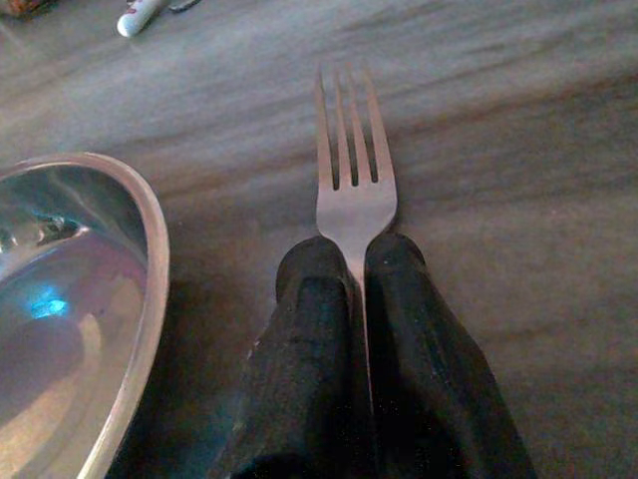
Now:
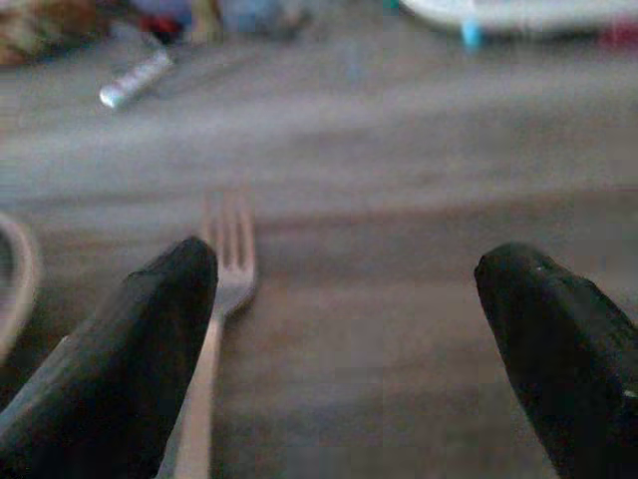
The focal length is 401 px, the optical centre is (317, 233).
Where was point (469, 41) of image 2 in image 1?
out of view
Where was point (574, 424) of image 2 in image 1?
on the gripper
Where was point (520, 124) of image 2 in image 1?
out of view
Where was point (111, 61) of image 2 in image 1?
out of view
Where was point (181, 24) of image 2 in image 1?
out of view
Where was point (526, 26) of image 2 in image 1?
out of view
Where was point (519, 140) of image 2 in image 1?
out of view
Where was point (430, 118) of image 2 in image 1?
out of view
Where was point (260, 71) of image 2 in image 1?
out of view
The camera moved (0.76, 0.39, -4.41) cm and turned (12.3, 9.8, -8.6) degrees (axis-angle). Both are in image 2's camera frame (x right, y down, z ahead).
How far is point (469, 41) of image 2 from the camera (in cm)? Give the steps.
Match in image 1: out of view, so can't triangulate
Depth: about 29.7 cm
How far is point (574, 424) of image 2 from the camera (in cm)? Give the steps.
Match in image 1: it moves with the camera, so can't triangulate
Depth: about 6.6 cm
